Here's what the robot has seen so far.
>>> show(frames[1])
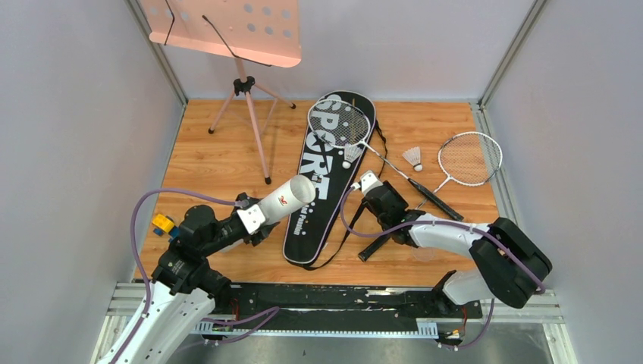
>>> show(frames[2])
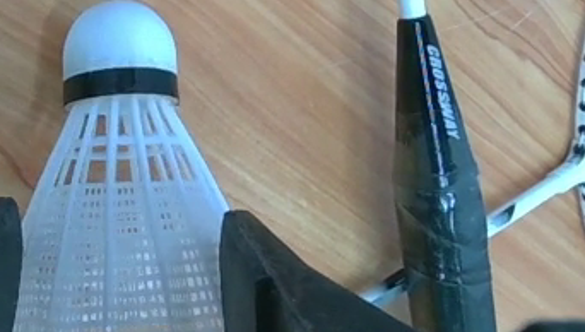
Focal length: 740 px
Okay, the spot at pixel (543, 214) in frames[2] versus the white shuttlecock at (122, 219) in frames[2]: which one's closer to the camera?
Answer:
That's the white shuttlecock at (122, 219) in frames[2].
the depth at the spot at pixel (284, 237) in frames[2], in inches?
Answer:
8.9 in, roughly.
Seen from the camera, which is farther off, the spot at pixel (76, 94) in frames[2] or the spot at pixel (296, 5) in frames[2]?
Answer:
the spot at pixel (296, 5) in frames[2]
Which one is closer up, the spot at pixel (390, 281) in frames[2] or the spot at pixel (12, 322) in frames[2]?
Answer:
Closer: the spot at pixel (12, 322) in frames[2]
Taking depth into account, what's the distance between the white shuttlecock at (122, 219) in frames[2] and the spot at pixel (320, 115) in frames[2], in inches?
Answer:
Just about 3.9 in.
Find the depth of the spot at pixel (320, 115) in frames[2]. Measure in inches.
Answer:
Depth: 9.1 in.
